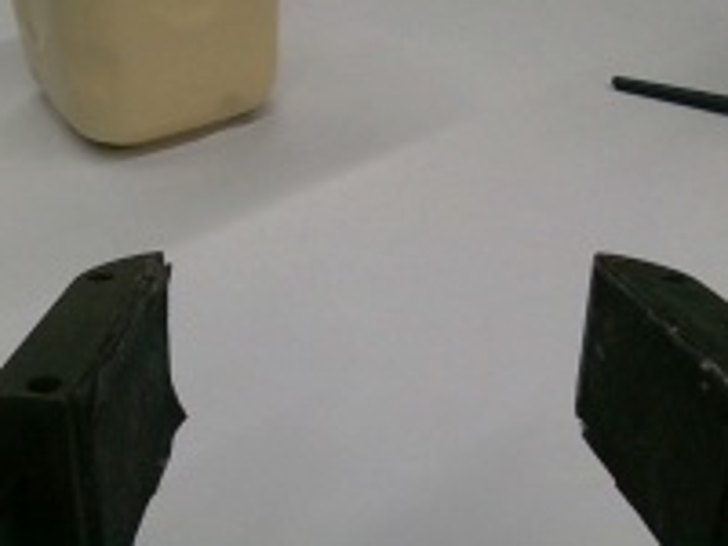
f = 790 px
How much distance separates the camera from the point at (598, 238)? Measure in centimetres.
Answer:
26.7 cm.
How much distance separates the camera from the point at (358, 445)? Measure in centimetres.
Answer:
19.3 cm.
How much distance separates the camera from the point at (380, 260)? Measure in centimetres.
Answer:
25.0 cm.
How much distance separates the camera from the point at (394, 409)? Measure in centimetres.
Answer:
20.3 cm.
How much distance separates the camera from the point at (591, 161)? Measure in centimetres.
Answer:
30.3 cm.
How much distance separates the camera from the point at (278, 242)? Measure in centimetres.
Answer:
25.3 cm.
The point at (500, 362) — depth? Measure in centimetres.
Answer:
21.9 cm.
